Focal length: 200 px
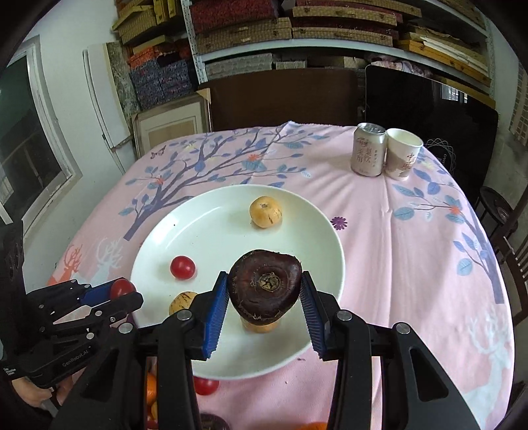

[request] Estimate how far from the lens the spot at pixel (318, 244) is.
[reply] 23.3 cm
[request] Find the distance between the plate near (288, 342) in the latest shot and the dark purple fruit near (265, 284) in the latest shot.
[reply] 9.3 cm
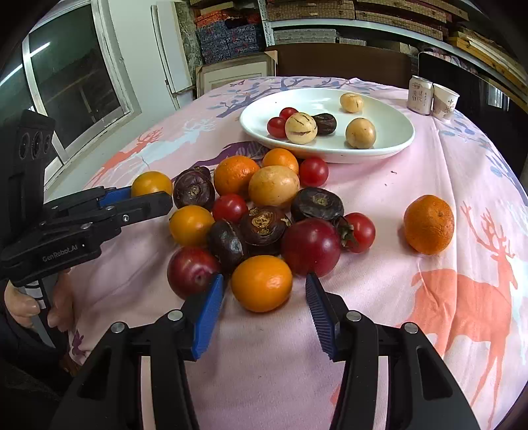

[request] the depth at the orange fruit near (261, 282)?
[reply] 10.8 cm
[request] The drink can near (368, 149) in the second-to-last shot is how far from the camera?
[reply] 30.5 cm
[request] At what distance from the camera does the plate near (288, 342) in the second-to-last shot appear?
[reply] 16.1 cm
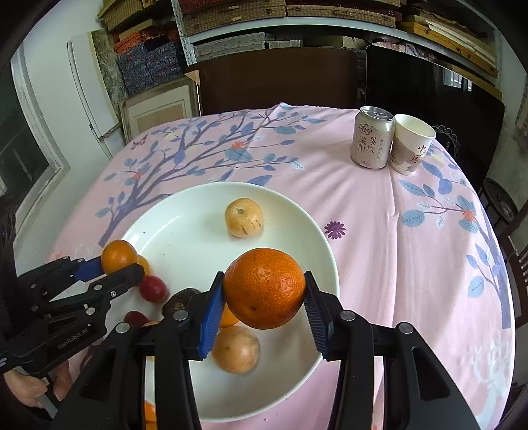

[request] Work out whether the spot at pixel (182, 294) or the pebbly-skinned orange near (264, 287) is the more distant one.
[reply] the spot at pixel (182, 294)
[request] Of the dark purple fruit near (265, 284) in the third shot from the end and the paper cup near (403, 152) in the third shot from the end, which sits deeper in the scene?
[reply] the paper cup
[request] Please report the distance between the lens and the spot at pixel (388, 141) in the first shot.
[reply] 29.6 cm
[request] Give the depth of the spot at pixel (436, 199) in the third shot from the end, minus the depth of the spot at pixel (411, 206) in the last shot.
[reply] 3.7 cm
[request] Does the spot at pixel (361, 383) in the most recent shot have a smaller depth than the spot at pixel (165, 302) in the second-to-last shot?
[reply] yes
